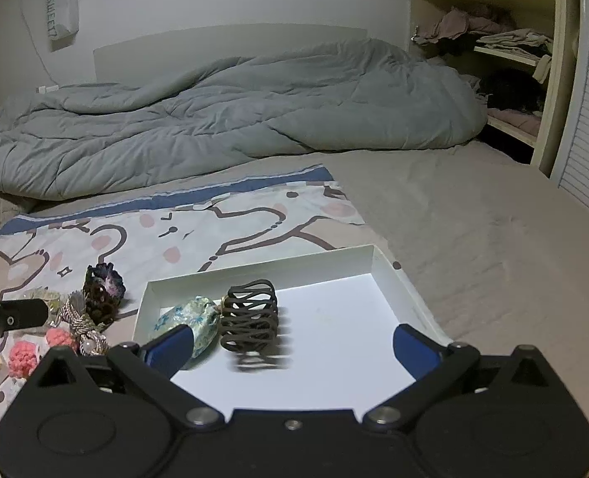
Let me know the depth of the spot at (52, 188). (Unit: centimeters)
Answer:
It's about 65.3 centimeters away.
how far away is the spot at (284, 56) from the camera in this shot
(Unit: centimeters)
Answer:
Estimated at 99.0 centimeters.
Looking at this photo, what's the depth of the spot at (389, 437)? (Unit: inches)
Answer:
I'd say 1.9 inches.
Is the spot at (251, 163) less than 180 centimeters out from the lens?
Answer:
yes
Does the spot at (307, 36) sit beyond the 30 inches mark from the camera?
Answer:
yes
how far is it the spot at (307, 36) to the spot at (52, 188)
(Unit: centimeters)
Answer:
It's about 111.2 centimeters.
